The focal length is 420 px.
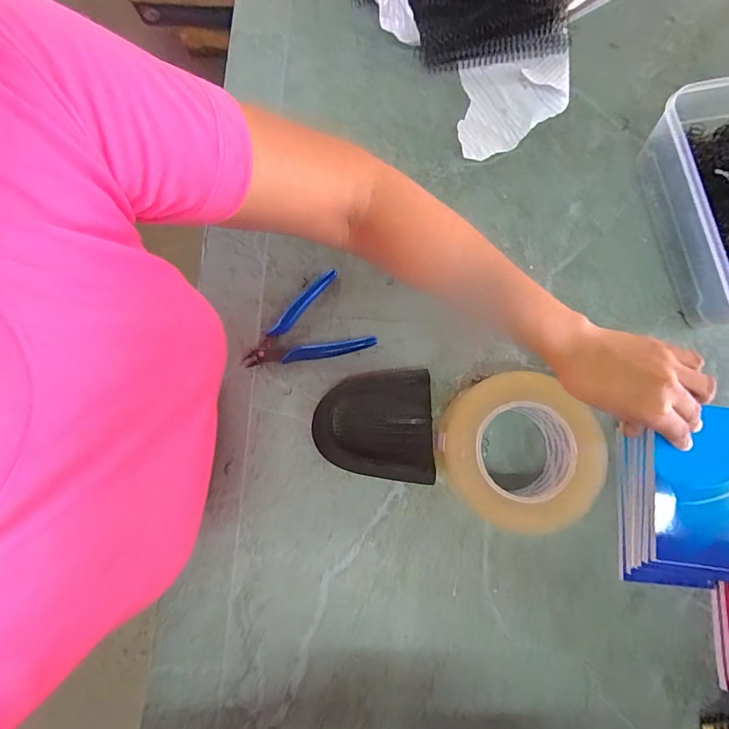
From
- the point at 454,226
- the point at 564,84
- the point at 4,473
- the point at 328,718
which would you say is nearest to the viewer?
the point at 4,473

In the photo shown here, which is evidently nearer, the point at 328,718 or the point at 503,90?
the point at 328,718

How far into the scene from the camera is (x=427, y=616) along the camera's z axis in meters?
0.366

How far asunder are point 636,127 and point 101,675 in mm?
1659

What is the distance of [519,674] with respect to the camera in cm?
35.6

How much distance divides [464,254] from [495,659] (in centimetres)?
34.1

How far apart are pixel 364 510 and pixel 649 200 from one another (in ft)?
1.393

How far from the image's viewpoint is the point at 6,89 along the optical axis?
155mm

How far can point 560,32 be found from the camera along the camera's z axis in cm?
46.6

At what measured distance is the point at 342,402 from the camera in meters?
0.374

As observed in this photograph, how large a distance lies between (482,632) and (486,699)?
5.2cm

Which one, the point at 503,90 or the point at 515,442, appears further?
the point at 503,90

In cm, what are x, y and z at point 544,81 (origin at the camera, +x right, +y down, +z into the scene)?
(19.5, -30.7, 45.4)

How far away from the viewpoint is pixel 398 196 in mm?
291

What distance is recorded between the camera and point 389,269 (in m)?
0.326

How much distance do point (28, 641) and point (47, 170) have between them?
0.209 metres

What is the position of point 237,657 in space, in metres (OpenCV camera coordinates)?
(-0.109, 0.252, 0.360)

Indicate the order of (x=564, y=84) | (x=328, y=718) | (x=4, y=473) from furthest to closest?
(x=564, y=84), (x=328, y=718), (x=4, y=473)

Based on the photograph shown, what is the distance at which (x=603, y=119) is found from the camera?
0.459 m

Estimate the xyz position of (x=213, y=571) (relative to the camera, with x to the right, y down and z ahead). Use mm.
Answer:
(-133, 183, 370)

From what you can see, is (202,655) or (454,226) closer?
(454,226)

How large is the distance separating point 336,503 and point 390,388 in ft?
0.381

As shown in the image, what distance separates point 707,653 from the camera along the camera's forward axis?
36.2 cm
